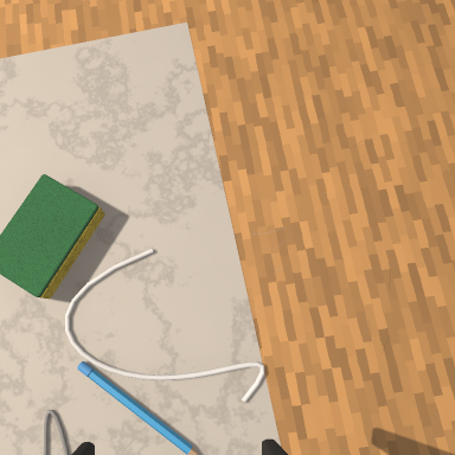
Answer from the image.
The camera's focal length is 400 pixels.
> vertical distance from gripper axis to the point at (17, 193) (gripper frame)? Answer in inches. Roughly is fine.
5 inches up
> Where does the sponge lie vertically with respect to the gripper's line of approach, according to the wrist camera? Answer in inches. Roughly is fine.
3 inches up
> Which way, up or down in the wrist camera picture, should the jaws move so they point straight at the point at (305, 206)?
Up
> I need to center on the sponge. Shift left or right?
Left
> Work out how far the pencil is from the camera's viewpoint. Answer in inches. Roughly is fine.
14 inches
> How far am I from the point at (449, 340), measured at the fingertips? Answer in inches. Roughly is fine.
12 inches
